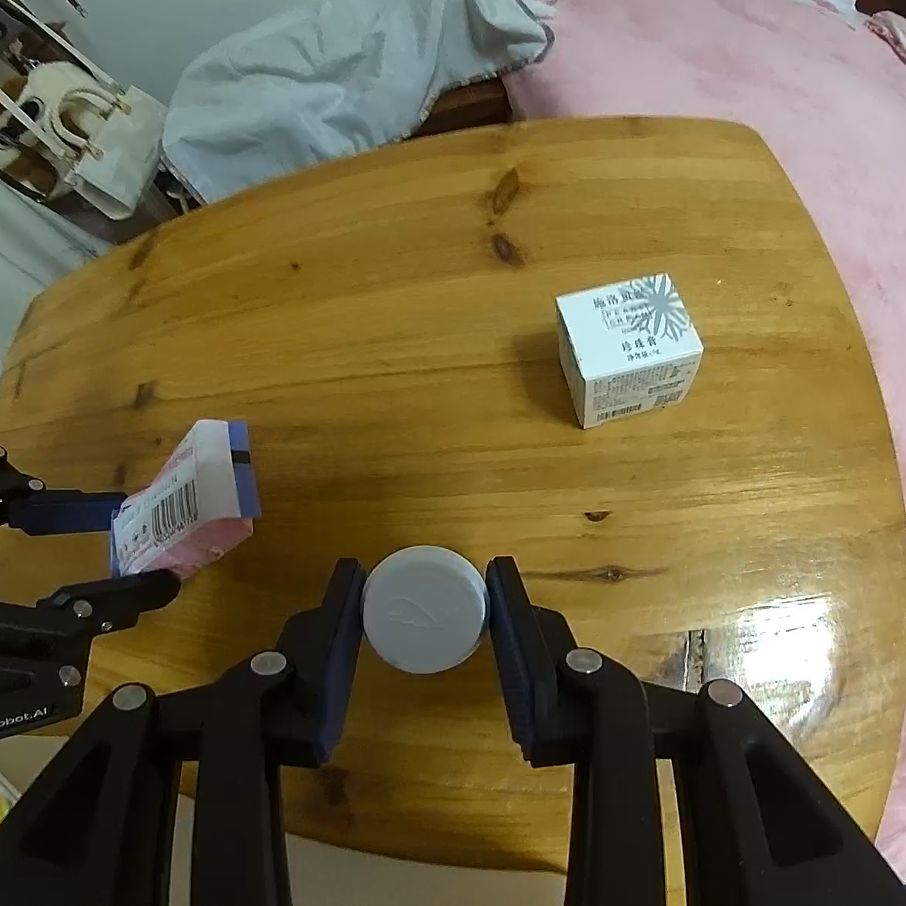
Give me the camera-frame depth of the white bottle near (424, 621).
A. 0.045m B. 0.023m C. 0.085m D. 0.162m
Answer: C. 0.085m
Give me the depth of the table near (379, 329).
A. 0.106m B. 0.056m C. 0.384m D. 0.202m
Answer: D. 0.202m
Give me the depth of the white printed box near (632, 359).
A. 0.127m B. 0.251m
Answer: A. 0.127m
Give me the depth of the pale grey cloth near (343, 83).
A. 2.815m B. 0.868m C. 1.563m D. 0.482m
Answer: D. 0.482m
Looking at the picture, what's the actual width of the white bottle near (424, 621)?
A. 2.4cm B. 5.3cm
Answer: A. 2.4cm
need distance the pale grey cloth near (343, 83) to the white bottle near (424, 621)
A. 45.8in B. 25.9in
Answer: B. 25.9in
